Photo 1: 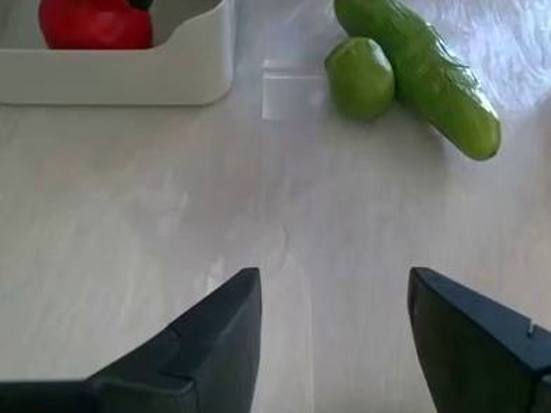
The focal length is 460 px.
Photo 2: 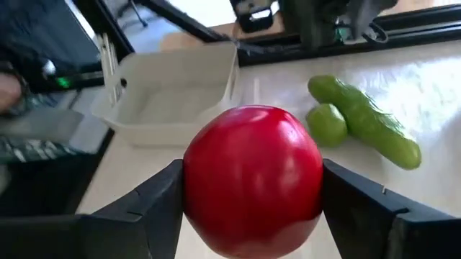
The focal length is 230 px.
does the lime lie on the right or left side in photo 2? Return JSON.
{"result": "right"}
